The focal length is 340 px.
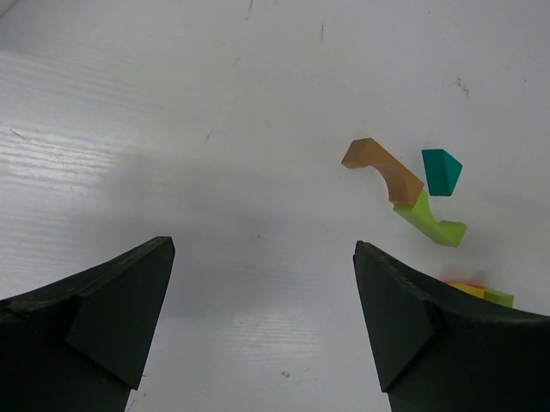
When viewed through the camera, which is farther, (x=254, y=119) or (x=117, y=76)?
(x=254, y=119)

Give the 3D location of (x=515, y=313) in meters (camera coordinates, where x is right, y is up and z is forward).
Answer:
(0.051, -0.022, 0.071)

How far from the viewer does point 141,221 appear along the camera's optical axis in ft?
0.774

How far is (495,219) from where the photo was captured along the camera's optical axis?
15.39 inches

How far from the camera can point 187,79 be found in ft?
0.790

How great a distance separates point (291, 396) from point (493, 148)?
0.342 meters

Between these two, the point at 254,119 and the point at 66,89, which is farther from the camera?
the point at 254,119

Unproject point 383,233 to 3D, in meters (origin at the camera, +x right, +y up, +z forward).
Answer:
(0.104, -0.024, 0.324)

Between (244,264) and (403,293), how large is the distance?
0.620 ft

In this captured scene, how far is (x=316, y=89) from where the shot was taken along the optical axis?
0.283 m

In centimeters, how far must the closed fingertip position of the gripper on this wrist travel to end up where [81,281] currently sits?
7.5

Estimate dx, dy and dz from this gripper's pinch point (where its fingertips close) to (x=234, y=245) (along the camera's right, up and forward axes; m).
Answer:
(-0.026, -0.012, 0.115)

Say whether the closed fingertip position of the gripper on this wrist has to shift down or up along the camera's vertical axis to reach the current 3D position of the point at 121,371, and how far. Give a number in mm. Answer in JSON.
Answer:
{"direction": "down", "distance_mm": 33}

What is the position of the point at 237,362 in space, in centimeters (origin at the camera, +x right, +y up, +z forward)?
(-3.1, -12.5, 27.4)

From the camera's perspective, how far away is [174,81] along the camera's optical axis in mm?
237

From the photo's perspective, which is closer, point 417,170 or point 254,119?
point 254,119

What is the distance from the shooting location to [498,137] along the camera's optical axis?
0.383 metres

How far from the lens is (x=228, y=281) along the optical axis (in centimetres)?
26.5

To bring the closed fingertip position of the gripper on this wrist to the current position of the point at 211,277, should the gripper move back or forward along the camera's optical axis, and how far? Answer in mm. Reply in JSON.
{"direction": "forward", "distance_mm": 110}

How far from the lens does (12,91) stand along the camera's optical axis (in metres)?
0.201

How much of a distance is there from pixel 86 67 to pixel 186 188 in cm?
10.0

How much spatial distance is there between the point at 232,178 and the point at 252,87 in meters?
0.072

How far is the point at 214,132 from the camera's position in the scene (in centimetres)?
25.1

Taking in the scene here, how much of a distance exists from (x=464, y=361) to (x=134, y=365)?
0.099 meters

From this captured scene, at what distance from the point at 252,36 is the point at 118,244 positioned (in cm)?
18.3

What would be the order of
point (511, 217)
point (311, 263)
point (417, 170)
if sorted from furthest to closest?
1. point (511, 217)
2. point (417, 170)
3. point (311, 263)

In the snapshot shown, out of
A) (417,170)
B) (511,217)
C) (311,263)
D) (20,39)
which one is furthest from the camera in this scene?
(511,217)
